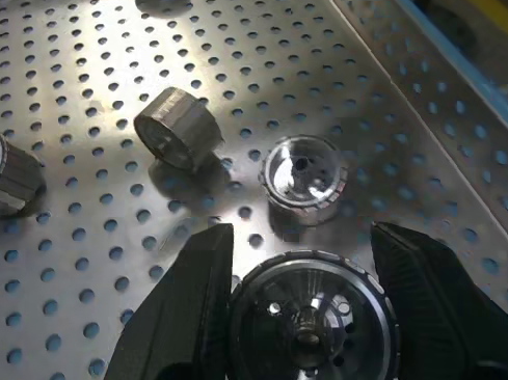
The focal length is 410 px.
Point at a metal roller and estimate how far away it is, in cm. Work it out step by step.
Pixel: (176, 127)
Endpoints: (151, 103), (206, 158)
Span in pixels = √((206 - 151)² + (158 - 103)²) = 78 px
Physical span ≈ 3.5 cm
Distance from the camera = focal length × physical span / span in pixels = 410 × 3.5 / 78 = 18.4 cm
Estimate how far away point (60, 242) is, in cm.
18.5
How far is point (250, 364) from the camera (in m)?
0.09
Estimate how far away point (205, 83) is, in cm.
23.6
